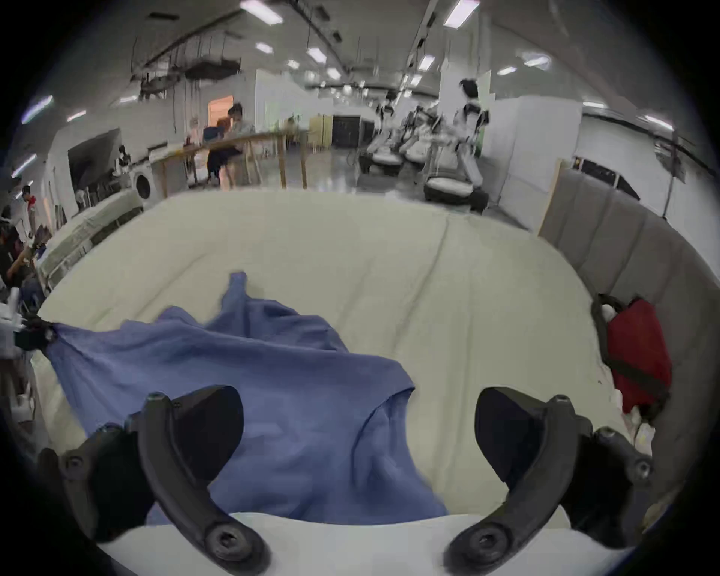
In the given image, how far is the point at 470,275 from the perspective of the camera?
1.354 feet

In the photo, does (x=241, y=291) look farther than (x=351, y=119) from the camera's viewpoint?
No

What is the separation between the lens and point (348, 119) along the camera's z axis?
5821 mm

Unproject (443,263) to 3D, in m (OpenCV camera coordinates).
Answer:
(0.182, -0.055, 0.441)

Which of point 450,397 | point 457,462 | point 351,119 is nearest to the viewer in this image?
point 457,462

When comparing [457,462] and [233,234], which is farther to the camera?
[233,234]

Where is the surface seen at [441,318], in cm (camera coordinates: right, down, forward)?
(12.6, 4.7, 31.5)

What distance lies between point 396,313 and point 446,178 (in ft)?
7.29

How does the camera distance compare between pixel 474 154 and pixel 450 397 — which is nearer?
pixel 450 397

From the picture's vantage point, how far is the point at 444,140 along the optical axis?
264.9cm

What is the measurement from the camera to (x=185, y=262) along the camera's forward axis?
37.8 cm

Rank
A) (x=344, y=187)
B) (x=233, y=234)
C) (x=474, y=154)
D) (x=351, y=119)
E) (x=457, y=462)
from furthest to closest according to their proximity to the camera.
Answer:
(x=351, y=119) → (x=344, y=187) → (x=474, y=154) → (x=233, y=234) → (x=457, y=462)

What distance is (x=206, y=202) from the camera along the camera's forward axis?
715 mm

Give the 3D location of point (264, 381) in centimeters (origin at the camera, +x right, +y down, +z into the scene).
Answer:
(-10.5, 10.3, 20.5)

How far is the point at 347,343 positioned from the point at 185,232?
611 millimetres

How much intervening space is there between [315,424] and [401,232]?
488 millimetres

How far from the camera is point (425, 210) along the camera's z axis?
0.71 meters

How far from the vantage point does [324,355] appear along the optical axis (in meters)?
0.22

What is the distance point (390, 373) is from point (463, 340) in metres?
0.14

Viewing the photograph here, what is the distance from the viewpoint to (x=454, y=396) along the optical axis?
0.718 feet

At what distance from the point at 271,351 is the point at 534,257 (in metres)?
0.73

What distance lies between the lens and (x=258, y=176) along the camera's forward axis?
107.67 inches

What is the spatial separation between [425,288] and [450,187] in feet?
6.47
